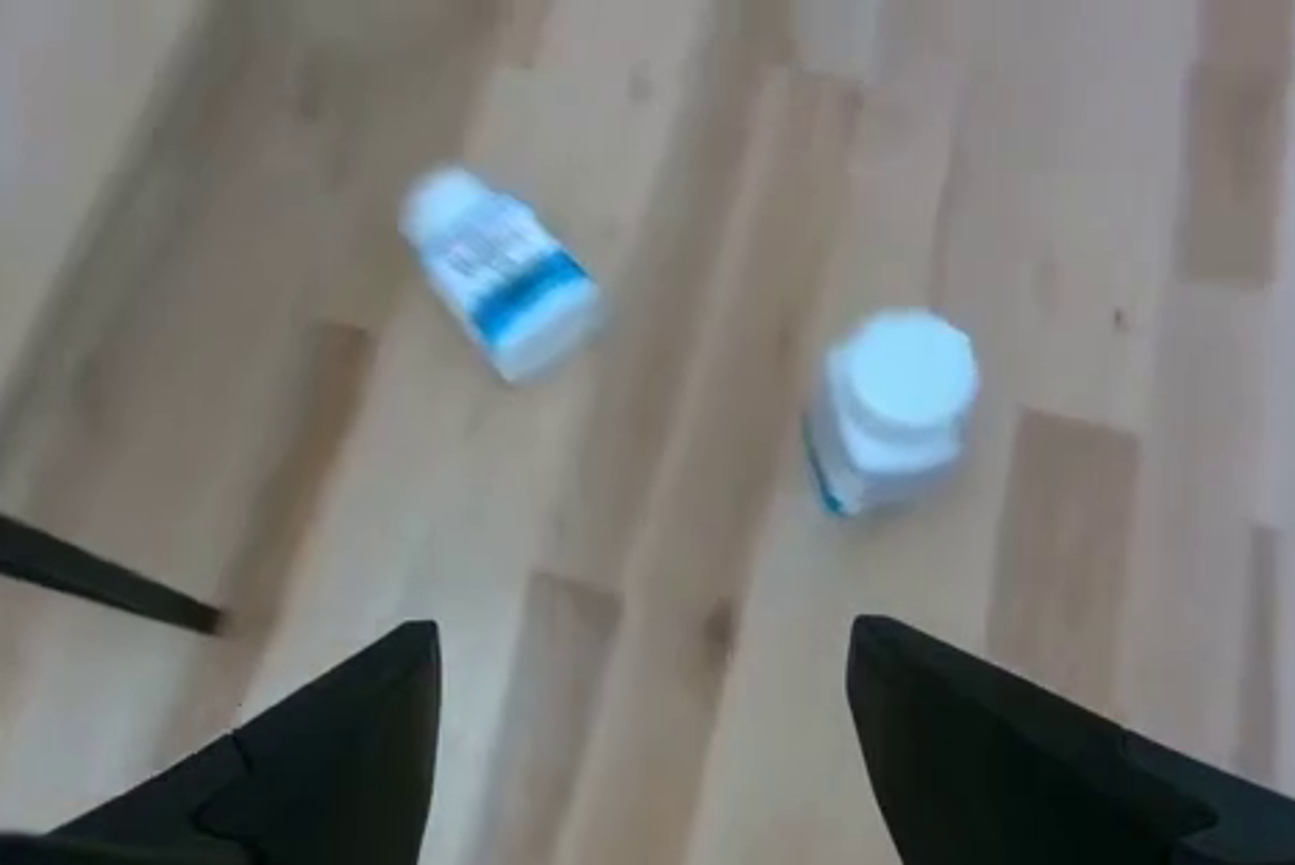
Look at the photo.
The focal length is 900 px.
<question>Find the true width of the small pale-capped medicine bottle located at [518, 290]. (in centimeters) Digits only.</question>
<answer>4.9</answer>
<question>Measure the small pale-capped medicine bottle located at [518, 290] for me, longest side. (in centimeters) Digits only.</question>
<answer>9.3</answer>
